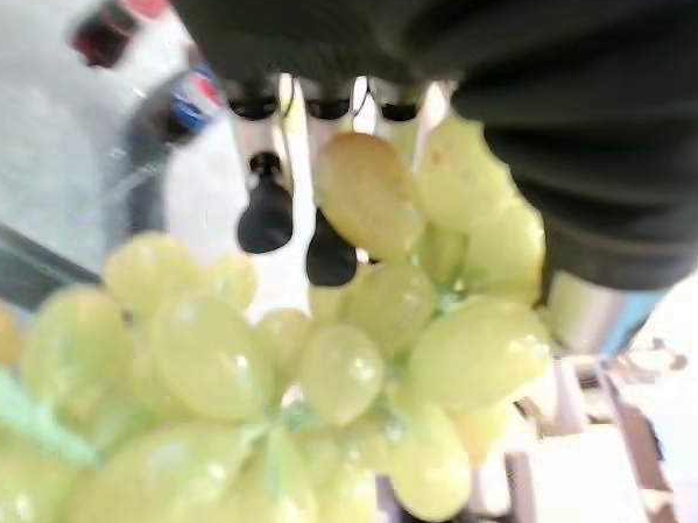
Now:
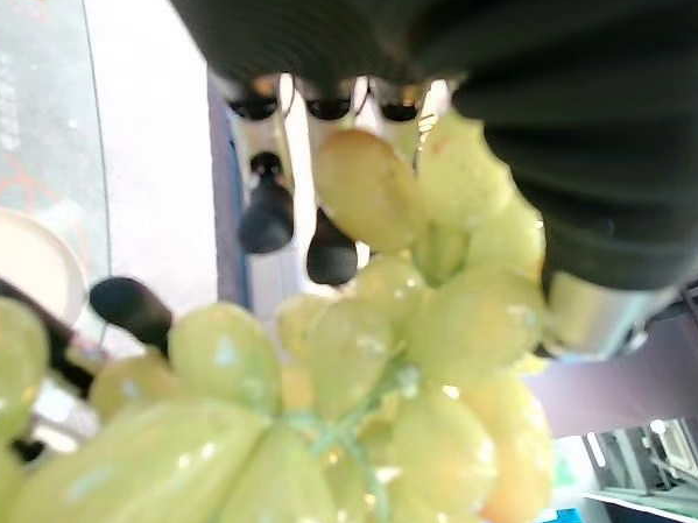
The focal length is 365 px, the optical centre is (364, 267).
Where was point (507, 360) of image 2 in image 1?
moved
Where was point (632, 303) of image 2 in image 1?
on the gripper
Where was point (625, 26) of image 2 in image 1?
on the gripper
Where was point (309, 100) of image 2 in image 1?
on the gripper
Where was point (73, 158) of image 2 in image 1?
[290, 271]
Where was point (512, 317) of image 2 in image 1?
moved
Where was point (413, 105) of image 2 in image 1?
on the gripper
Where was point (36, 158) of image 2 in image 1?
[266, 275]
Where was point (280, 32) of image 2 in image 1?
on the gripper
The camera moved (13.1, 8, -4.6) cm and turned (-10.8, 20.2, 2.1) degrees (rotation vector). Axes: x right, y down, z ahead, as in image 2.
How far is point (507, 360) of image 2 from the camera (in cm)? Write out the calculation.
Same point in image 1: it moved, so can't triangulate
Depth ≈ 8.2 cm
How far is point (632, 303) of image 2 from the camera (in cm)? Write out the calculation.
Same point in image 1: it moves with the camera, so can't triangulate
Depth ≈ 6.7 cm
